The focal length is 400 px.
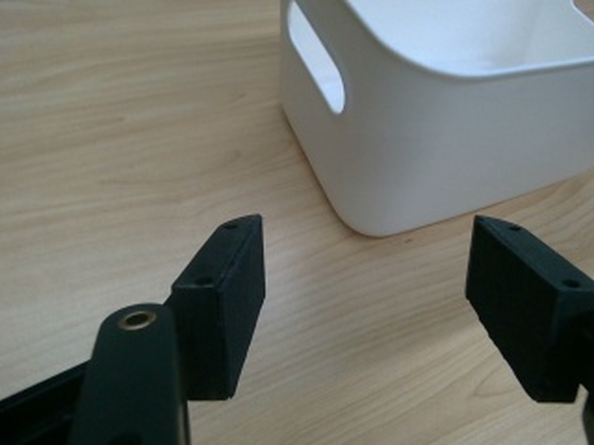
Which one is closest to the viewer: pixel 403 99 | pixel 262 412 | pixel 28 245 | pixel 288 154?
pixel 403 99

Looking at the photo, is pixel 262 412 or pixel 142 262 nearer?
pixel 262 412

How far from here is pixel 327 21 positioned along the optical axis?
0.20 metres

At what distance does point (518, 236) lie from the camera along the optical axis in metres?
0.09

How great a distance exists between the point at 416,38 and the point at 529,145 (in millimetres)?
177

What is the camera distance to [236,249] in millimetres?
86

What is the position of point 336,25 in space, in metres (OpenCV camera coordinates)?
(0.019, -0.094, 0.189)

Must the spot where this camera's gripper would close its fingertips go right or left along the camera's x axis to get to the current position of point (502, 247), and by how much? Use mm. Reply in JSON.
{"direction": "right", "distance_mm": 26}

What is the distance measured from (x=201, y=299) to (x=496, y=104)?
16.2 centimetres

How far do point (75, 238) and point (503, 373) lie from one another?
0.927ft

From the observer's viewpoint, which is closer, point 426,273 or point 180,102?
point 426,273

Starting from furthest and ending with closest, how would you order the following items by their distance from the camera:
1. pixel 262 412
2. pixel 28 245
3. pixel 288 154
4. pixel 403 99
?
1. pixel 288 154
2. pixel 28 245
3. pixel 262 412
4. pixel 403 99

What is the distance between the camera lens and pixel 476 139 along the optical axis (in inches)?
7.79

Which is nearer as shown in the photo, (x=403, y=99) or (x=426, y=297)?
(x=403, y=99)

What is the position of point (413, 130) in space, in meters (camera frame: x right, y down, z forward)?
(0.053, -0.042, 0.181)

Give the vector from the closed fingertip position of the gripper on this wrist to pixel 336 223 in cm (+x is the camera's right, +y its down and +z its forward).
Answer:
(1.0, -0.7, 17.6)

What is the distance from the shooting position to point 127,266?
0.26m

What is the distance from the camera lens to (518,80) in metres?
0.16

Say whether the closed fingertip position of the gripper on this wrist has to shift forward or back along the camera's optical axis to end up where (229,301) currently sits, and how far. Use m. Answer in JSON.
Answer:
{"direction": "back", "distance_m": 0.036}

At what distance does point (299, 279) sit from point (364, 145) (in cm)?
10.0

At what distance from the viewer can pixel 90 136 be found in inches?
12.19

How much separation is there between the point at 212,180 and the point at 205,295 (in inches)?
9.21

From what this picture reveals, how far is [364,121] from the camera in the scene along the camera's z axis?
0.20 m

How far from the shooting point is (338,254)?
275mm

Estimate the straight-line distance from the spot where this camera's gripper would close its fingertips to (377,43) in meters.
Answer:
0.10

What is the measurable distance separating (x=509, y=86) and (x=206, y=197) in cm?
20.3

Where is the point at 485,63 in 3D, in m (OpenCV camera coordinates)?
(0.188, -0.159, 0.387)
